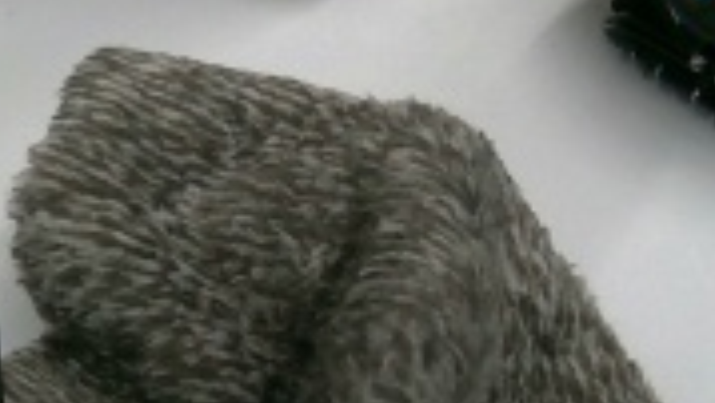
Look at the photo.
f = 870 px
Q: I want to know how far pixel [485, 161] is from the camera. Answer in inches.
A: Roughly 5.5 inches from the viewpoint.
Q: what depth is the crumpled grey cloth at [321, 277] at
Answer in inches.
A: The crumpled grey cloth at [321, 277] sits about 5.2 inches away.
Q: Give the depth of pixel [453, 169] relative to the camera. Answer in inches.
A: Estimated at 5.1 inches.
